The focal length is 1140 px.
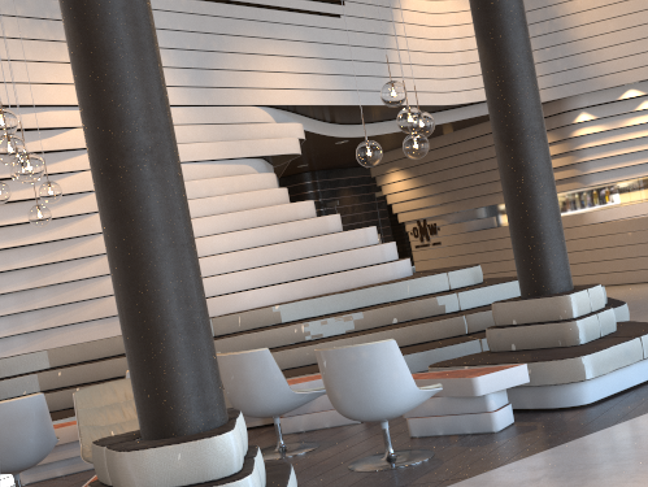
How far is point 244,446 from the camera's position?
4.88 m

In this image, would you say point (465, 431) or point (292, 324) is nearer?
point (465, 431)

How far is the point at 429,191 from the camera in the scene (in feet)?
64.5

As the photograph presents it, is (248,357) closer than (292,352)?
Yes

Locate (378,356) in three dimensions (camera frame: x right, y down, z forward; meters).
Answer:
(0.31, 0.65, 6.64)

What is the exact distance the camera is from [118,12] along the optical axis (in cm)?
461

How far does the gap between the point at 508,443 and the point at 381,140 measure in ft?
36.1

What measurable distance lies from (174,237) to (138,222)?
161 mm

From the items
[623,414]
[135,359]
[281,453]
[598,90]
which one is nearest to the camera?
[135,359]

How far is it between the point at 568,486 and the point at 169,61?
6407mm

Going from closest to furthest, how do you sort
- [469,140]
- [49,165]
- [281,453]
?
[281,453] → [49,165] → [469,140]

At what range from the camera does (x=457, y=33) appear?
53.0ft

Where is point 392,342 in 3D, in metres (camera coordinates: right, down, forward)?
(0.39, 0.57, 6.67)

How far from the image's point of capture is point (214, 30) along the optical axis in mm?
11428

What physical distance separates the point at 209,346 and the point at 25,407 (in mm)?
2869

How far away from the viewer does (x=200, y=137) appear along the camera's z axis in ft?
35.9

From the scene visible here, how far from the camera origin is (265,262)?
10360mm

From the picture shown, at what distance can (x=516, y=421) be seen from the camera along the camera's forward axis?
758cm

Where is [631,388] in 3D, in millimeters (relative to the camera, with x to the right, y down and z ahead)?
(2109, 1008, 8074)

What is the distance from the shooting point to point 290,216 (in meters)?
10.9

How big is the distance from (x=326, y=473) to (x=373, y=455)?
0.40 m

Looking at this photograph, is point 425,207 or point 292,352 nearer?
point 292,352

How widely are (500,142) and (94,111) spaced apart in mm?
4442
